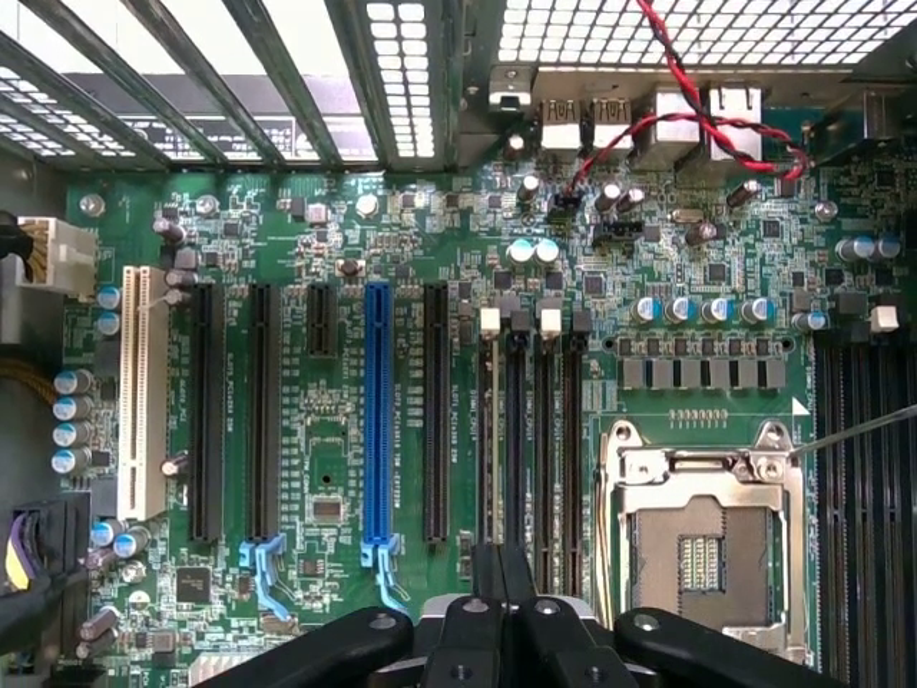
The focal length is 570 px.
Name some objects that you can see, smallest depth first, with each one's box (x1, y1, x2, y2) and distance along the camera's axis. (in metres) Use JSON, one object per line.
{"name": "white PCI slot", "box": [117, 267, 169, 520], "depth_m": 0.189}
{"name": "silver capacitor", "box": [53, 368, 93, 396], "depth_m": 0.194}
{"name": "silver capacitor", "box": [79, 605, 120, 642], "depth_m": 0.196}
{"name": "black PCIe slot", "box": [245, 284, 281, 540], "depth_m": 0.197}
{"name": "silver capacitor", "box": [152, 218, 186, 244], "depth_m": 0.197}
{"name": "green motherboard", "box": [64, 161, 917, 688], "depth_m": 0.198}
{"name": "silver capacitor", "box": [595, 182, 622, 214], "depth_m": 0.198}
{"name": "black PCIe slot", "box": [504, 334, 527, 548], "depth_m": 0.198}
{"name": "silver capacitor", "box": [517, 175, 540, 204], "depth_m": 0.198}
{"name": "silver capacitor", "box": [616, 188, 645, 214], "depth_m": 0.198}
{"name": "black RAM slot", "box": [307, 282, 338, 358], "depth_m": 0.199}
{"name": "silver capacitor", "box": [725, 179, 762, 209], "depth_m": 0.199}
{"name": "black RAM slot", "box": [188, 284, 226, 543], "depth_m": 0.199}
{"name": "silver capacitor", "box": [665, 297, 695, 324], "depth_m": 0.200}
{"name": "silver capacitor", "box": [741, 298, 771, 325], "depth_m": 0.200}
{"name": "silver capacitor", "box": [835, 236, 875, 262], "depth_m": 0.202}
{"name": "black PCIe slot", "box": [562, 334, 585, 596], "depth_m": 0.203}
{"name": "black PCIe slot", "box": [423, 282, 451, 545], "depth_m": 0.203}
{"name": "black PCIe slot", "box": [476, 341, 494, 543], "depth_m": 0.204}
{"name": "black RAM slot", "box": [533, 338, 556, 595], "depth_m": 0.204}

